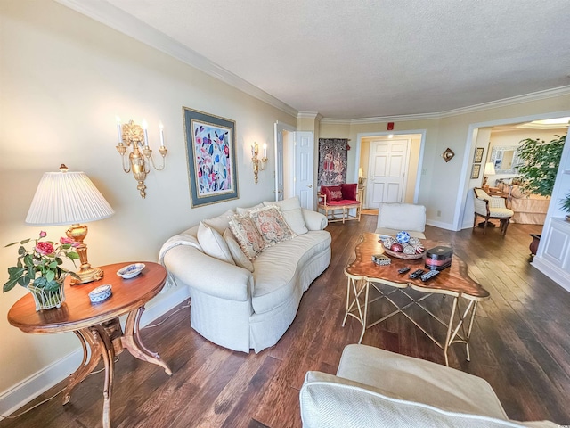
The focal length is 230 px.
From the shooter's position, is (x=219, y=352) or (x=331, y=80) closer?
(x=219, y=352)

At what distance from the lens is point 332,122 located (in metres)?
5.57

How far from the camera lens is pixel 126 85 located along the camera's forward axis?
171cm

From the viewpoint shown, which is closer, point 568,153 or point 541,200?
point 568,153

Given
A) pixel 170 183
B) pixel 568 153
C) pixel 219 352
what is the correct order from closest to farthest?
pixel 219 352
pixel 170 183
pixel 568 153

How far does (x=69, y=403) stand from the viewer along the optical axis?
4.36ft

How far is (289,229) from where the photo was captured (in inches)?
113

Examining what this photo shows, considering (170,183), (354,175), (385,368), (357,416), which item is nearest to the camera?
(357,416)

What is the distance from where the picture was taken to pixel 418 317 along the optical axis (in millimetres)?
2078

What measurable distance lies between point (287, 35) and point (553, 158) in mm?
3871

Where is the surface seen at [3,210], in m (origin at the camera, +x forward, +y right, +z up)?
(1.21, -1.51, 0.02)

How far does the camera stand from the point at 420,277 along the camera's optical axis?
160 cm

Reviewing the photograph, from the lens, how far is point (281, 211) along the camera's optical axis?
10.0 ft

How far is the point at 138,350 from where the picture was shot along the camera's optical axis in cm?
146

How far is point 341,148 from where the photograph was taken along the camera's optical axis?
5.75 m

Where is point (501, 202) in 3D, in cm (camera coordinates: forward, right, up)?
(469, 452, 23)

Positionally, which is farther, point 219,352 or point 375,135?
point 375,135

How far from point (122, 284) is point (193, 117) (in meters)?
1.68

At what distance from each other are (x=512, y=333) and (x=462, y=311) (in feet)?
1.21

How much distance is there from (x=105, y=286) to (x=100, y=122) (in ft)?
3.73

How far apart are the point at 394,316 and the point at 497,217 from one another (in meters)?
3.95

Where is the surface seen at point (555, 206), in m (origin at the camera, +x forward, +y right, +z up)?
(2.93, 3.52, 0.10)

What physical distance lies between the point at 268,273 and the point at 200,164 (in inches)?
53.9
